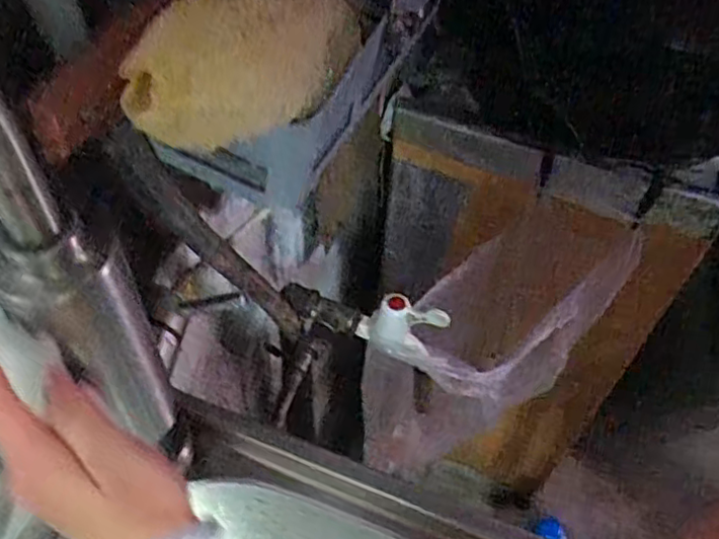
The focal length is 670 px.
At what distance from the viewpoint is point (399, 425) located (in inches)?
30.98

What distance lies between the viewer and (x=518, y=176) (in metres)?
0.717

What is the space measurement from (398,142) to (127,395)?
0.491m

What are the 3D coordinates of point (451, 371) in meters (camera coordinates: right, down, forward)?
(0.082, 0.091, 0.598)

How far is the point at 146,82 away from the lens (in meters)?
0.246

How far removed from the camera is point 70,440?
27.4 cm

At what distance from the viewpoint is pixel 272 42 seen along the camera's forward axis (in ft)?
0.860

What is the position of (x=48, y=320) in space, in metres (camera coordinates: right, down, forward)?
(-0.132, 0.022, 0.281)

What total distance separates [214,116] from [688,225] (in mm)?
579

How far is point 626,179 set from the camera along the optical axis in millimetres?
675

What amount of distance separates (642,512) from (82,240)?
1.145 meters

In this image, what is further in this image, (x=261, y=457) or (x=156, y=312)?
(x=261, y=457)

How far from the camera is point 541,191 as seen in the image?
72.5 centimetres

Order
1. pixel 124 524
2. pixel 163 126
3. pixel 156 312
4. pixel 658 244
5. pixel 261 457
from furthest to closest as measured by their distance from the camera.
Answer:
pixel 658 244
pixel 261 457
pixel 156 312
pixel 124 524
pixel 163 126

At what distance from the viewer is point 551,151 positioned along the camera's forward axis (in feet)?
2.168

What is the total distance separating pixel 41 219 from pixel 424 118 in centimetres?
51.2

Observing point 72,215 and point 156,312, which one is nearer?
point 72,215

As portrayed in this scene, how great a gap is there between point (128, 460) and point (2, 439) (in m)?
0.050

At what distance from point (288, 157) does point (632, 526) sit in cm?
109.6

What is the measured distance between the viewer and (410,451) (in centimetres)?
80.4

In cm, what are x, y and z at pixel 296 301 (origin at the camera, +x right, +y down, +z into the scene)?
(-5.8, 2.9, 61.0)

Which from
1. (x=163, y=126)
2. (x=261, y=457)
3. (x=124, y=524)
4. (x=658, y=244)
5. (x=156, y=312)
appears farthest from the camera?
(x=658, y=244)
